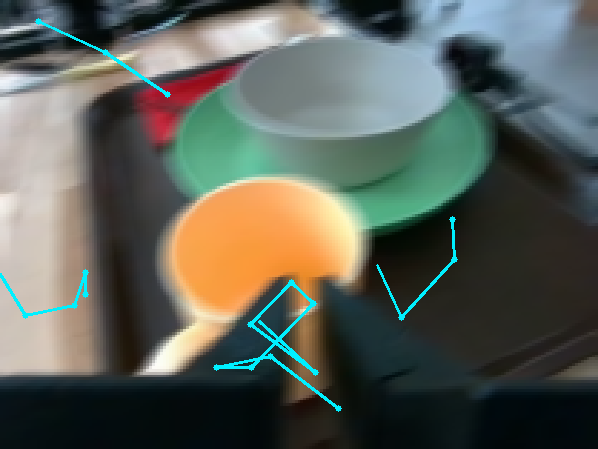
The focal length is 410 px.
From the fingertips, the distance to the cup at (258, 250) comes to 11.7 cm.
